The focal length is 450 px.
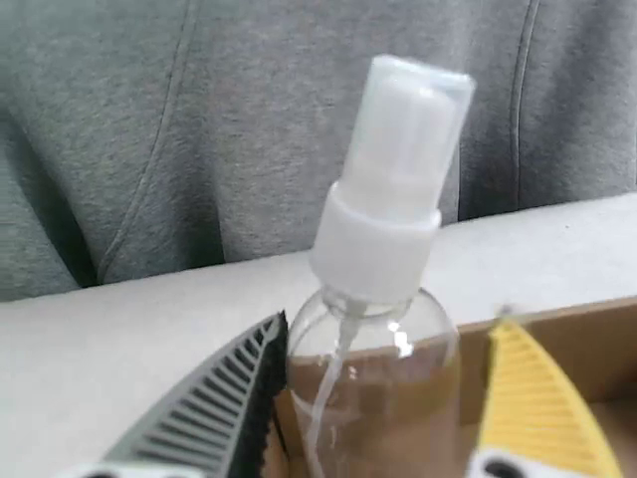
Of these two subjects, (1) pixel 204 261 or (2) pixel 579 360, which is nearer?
(2) pixel 579 360

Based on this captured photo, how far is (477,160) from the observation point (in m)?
0.328

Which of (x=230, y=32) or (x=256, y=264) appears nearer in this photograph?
(x=230, y=32)

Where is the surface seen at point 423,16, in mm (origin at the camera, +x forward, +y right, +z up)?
(239, 55, 118)

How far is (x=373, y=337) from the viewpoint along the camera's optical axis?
0.099 metres

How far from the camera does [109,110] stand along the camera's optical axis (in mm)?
253

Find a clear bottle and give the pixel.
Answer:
(372, 383)

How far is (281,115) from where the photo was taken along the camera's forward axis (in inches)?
9.85

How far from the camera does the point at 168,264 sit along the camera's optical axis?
1.038 ft

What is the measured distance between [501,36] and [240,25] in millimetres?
159

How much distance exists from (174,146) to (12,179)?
3.94 inches

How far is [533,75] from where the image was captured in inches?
11.52

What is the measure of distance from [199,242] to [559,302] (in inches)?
8.77

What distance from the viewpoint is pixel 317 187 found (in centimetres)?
27.5

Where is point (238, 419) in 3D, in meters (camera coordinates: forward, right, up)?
(0.087, -0.016, -0.035)

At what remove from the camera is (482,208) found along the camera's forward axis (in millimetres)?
350

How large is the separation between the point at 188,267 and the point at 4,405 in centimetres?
13.2

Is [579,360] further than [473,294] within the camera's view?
No
